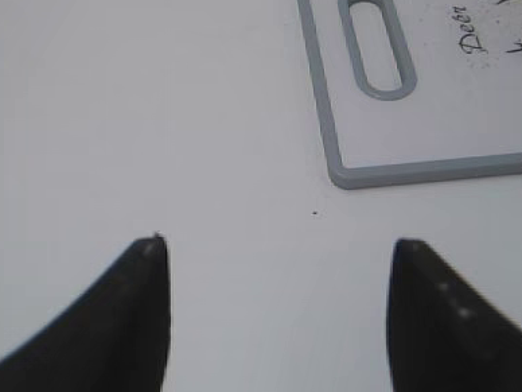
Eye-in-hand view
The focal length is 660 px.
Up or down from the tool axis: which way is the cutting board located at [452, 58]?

down

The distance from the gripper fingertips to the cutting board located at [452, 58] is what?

approx 0.355 m

